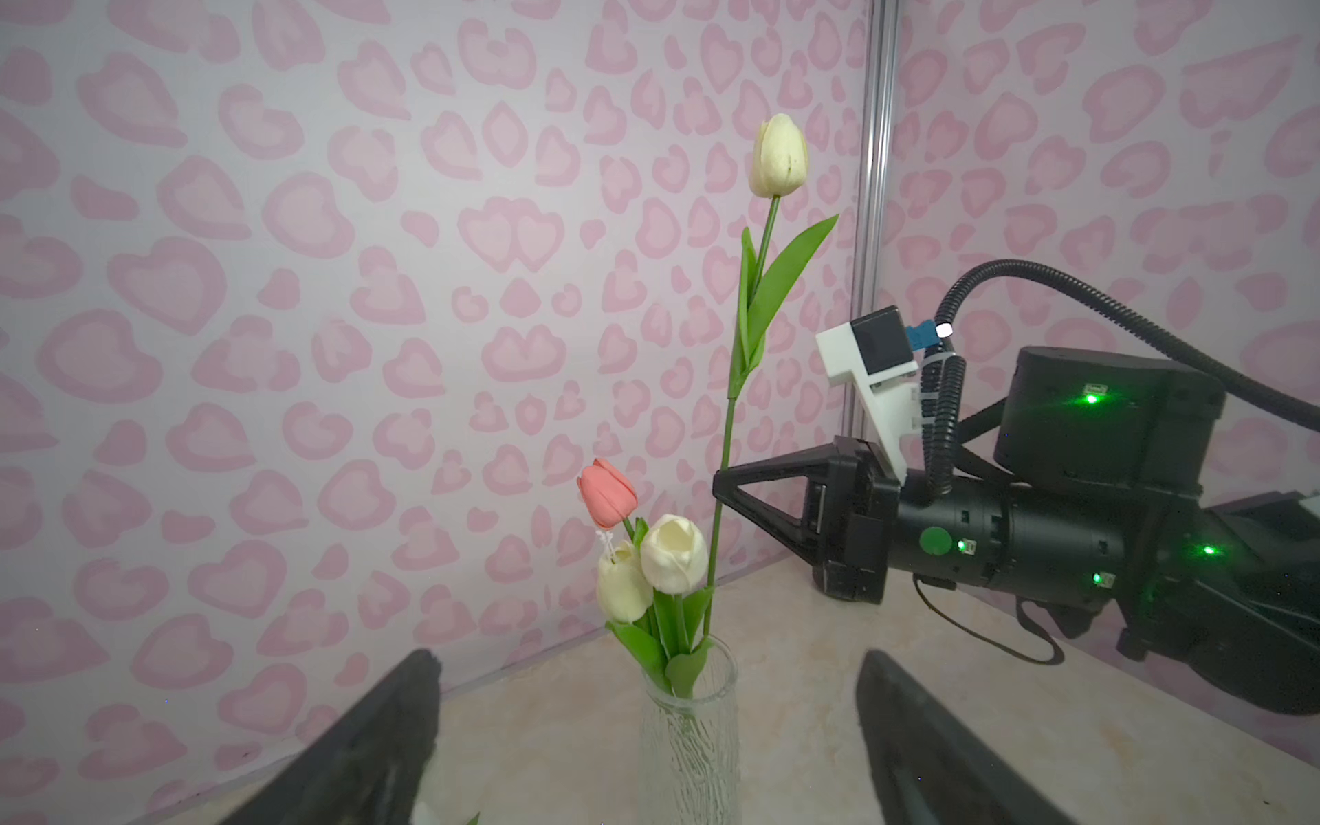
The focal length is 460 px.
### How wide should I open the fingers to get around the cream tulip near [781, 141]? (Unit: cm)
The span of the cream tulip near [781, 141] from edge to edge is 3.3 cm.

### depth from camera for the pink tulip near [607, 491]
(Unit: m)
The camera is separated from the pink tulip near [607, 491] by 0.328 m.

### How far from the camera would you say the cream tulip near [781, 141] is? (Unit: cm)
From the viewpoint of this photo, the cream tulip near [781, 141] is 27.7 cm away.

